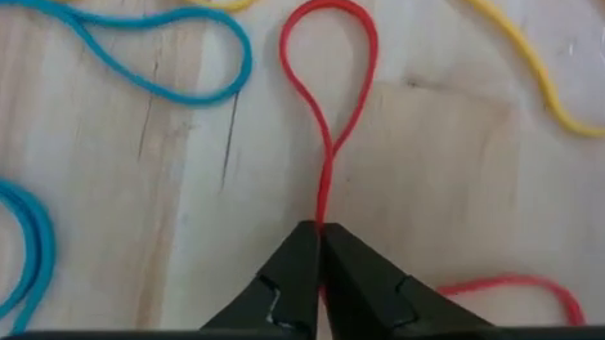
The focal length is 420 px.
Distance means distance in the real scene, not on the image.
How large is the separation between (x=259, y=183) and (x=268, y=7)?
50 millimetres

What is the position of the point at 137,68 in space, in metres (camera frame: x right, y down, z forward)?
(-0.046, -0.028, 0.114)

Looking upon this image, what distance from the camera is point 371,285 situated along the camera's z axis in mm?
73

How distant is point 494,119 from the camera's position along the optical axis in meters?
0.117

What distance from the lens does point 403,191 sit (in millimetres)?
113

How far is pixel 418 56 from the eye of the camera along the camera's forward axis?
11.8cm

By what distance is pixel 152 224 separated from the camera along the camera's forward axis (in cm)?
11.0

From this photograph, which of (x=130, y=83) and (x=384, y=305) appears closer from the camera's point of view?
(x=384, y=305)

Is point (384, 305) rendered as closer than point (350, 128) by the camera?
Yes

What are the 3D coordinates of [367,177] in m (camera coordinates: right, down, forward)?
(0.017, 0.002, 0.113)

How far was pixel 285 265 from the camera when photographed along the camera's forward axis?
0.079 meters

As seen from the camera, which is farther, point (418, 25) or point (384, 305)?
point (418, 25)

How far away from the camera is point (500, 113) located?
11.7 centimetres

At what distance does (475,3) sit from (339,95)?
0.047 m

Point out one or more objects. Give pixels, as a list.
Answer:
- thin red rubber band (328, 74)

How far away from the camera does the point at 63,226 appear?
10.9cm

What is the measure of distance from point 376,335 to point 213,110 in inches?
2.87

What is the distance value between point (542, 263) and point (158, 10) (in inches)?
4.93
